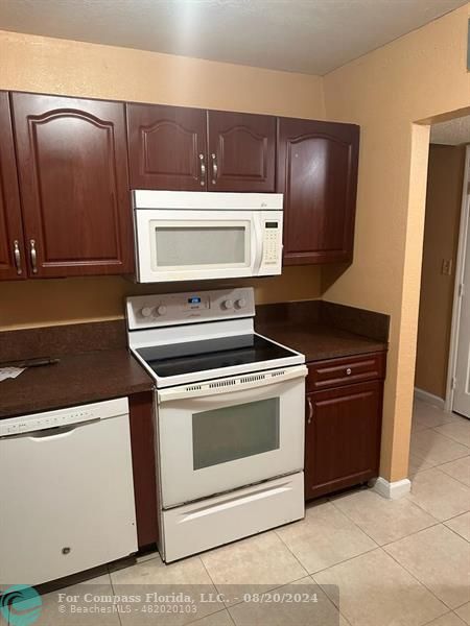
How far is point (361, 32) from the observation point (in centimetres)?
200

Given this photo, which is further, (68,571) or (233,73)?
(233,73)

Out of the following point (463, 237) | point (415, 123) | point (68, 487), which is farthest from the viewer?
point (463, 237)

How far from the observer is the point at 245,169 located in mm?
2125

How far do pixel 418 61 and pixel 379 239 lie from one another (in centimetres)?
84

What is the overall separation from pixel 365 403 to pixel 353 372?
8.0 inches

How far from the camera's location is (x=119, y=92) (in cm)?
215

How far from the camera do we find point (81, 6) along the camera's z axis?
1721mm

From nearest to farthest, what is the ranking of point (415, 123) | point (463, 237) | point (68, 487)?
point (68, 487) → point (415, 123) → point (463, 237)

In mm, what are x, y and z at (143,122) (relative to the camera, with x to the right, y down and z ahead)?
(-401, -836, 1897)

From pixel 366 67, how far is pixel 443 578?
2486 millimetres

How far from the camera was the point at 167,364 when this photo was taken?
6.60 feet

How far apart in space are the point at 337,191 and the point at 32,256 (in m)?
1.58

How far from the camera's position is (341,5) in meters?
1.74

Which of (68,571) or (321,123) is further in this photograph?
(321,123)

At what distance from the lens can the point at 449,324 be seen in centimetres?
345

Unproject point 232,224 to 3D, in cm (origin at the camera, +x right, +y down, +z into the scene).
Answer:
(-1, -42, 206)

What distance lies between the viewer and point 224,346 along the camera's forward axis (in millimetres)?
2281

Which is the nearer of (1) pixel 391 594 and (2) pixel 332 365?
(1) pixel 391 594

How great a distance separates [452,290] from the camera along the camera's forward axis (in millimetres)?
3385

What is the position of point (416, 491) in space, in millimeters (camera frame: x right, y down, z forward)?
(1040, 1028, 2484)

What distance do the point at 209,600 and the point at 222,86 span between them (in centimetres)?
250

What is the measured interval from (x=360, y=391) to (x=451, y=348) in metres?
1.54
